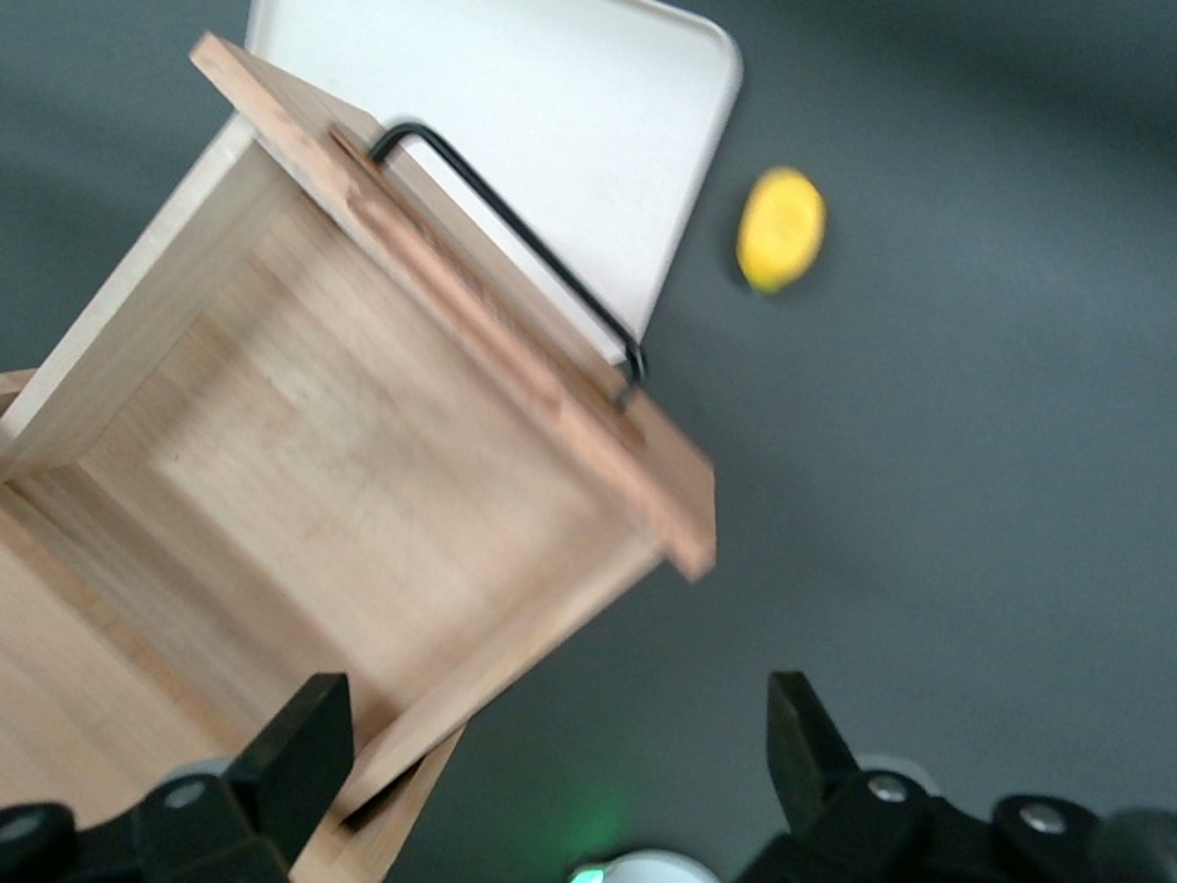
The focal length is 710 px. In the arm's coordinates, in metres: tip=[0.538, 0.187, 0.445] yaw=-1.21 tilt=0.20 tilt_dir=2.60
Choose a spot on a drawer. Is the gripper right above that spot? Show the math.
Drawer: at (350, 481)
Spot straight below the gripper: (627, 487)
Error right in the picture: about -0.170 m
Error up in the picture: about -0.029 m
Picture right, in the arm's axes = (cos(yaw), sin(yaw)) = (cos(-1.21), sin(-1.21)) = (0.353, -0.936)
Picture up, in the arm's axes = (-sin(yaw), cos(yaw)) = (0.936, 0.353)
Move = error right * picture right + error up * picture up = -0.170 * (0.353, -0.936) + (-0.029) * (0.936, 0.353) = (-0.087, 0.149) m
New position = tip + move = (0.538, 0.187) + (-0.087, 0.149) = (0.451, 0.336) m
Distance to move = sqrt((-0.087)^2 + 0.149^2) = 0.173 m
Lined up (within 0.02 m)? 0.173 >= 0.02, so no
